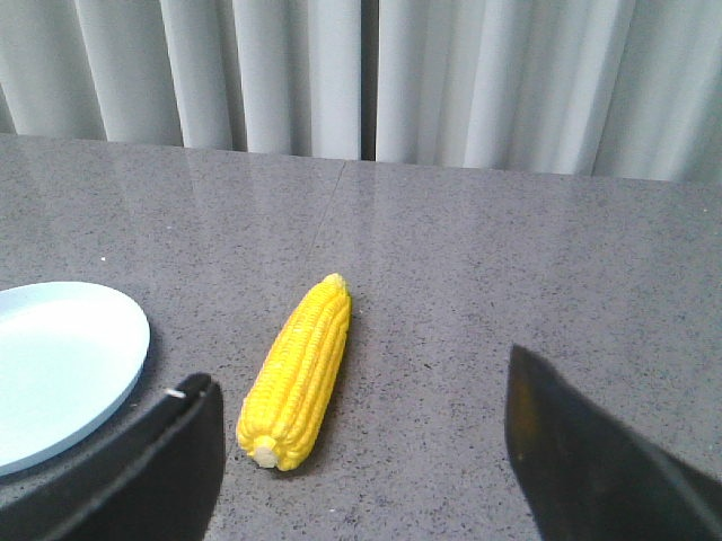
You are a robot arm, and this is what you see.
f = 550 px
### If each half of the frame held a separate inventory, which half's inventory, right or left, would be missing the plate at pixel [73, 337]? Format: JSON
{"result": "right"}

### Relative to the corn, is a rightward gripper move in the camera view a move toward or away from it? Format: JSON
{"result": "away from"}

